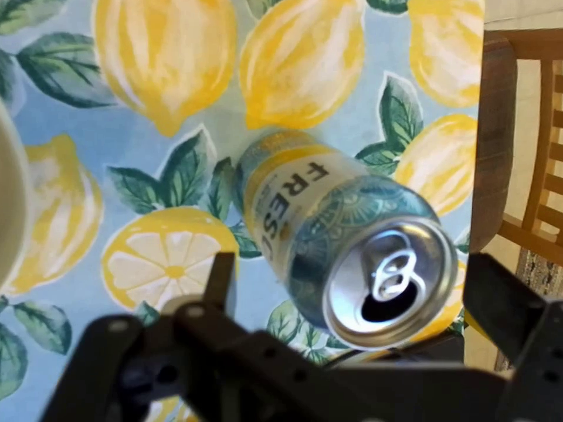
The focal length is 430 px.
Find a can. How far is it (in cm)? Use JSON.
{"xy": [357, 248], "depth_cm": 14.4}
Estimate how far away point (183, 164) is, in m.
0.24
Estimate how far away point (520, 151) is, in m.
0.81
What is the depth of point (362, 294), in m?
0.15
